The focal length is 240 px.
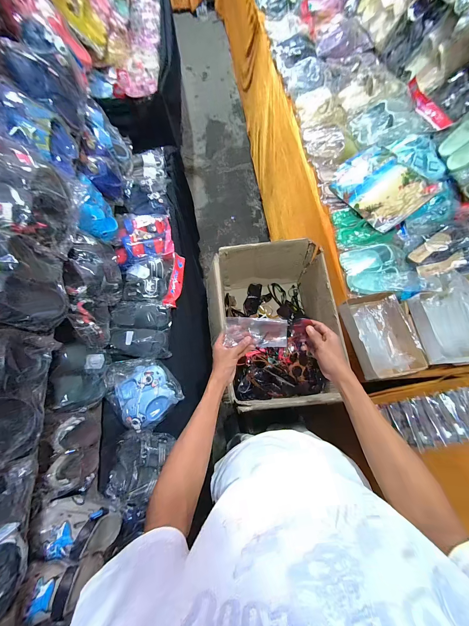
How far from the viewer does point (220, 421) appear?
1.240m

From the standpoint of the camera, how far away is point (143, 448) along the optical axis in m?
0.609

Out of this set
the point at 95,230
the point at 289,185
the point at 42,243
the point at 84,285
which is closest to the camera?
the point at 42,243

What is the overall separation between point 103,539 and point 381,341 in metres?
0.852

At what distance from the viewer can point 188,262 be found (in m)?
1.073

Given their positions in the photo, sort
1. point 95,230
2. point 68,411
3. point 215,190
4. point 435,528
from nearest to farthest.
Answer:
point 435,528 < point 68,411 < point 95,230 < point 215,190

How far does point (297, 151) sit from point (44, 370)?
1.201m

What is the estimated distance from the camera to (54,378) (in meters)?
0.525

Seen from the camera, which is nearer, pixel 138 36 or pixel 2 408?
pixel 2 408

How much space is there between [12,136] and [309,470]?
799 mm

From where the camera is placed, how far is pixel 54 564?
43.9cm

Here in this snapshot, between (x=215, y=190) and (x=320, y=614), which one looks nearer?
(x=320, y=614)

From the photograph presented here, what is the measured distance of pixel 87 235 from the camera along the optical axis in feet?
2.189

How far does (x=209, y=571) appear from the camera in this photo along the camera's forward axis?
0.250m

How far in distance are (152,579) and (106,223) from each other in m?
0.797

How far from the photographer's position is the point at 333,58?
115.3 centimetres

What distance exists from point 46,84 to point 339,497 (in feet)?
3.036

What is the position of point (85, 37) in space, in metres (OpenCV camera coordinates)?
(-0.561, -1.039, 0.909)

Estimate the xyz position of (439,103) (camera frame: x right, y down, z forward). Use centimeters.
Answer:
(77.7, -79.4, 91.3)

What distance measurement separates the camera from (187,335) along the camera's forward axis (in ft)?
3.431

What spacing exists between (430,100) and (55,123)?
127.7 cm

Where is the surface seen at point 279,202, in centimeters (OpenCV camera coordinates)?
(25.2, -61.5, 133.8)

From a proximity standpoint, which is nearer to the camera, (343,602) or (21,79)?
(343,602)
